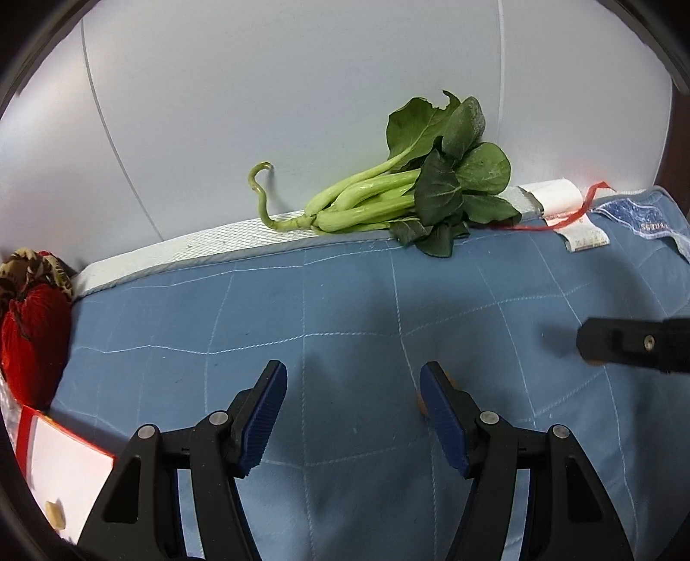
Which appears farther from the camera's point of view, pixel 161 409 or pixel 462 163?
pixel 462 163

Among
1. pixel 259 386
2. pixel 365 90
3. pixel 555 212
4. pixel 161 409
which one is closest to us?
pixel 259 386

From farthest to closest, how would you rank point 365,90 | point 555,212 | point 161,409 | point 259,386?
1. point 555,212
2. point 365,90
3. point 161,409
4. point 259,386

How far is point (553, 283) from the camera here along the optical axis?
160 millimetres

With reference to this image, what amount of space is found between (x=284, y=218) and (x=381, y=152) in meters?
0.113

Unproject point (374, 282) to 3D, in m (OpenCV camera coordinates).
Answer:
(0.017, -0.010, 0.188)

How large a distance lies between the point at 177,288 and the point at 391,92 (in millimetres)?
257

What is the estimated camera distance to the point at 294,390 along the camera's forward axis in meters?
0.145

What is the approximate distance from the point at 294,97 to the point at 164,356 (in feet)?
0.769

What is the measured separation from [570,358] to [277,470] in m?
0.188

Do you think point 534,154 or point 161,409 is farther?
point 534,154

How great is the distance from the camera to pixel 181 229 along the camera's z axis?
25.9 cm

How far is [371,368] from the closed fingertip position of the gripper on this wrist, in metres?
0.022

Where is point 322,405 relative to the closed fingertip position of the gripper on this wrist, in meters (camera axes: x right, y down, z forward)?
(-0.016, 0.026, 0.007)

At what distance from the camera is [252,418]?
0.248 feet

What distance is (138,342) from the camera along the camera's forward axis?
0.568ft

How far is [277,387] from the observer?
0.102 m

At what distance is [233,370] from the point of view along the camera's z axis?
0.155 metres

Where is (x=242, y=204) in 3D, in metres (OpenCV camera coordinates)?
(-0.112, -0.095, 0.246)

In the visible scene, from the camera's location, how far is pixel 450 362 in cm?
14.3

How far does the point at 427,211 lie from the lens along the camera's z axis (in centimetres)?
18.6

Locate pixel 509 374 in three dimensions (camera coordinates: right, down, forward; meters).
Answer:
(0.092, 0.045, 0.130)

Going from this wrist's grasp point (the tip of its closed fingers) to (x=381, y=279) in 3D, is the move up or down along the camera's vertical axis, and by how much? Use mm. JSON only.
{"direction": "up", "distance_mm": 47}

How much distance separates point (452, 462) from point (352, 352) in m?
0.095

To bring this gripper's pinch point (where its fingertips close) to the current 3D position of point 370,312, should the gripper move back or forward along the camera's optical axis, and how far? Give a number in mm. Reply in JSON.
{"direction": "forward", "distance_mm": 41}

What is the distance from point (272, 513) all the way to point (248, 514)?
15mm
